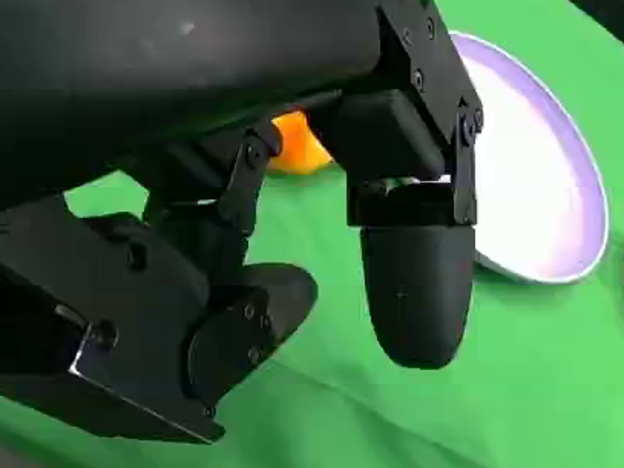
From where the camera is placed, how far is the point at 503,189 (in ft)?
1.333

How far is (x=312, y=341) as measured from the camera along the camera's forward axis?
0.286 meters

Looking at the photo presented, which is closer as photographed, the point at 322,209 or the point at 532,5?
the point at 322,209

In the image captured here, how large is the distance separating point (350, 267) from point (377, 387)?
64 mm

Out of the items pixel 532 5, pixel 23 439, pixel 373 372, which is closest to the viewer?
pixel 23 439

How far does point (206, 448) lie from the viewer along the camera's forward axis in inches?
9.55

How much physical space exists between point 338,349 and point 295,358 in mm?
24

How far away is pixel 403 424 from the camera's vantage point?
0.941 ft

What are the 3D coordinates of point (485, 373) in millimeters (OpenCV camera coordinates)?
(96, 78, 325)

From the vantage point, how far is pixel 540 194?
0.424 m

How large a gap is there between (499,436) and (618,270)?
201 mm

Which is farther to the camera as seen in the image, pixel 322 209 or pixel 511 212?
pixel 511 212

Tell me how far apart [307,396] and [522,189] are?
0.234m

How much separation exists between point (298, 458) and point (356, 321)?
0.074m

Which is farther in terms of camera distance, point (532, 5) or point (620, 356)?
point (532, 5)

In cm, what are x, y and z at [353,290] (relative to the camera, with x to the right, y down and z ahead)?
(2.2, 2.9, 31.0)

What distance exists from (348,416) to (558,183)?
26.4 centimetres

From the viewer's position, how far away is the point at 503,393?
32.5 cm

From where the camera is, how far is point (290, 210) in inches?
12.45

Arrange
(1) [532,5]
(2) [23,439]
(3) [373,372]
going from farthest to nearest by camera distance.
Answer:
1. (1) [532,5]
2. (3) [373,372]
3. (2) [23,439]

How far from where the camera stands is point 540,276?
1.181ft

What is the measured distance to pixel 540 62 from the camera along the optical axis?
530 millimetres

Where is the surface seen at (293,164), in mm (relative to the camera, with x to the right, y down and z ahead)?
(-9, -35, 310)
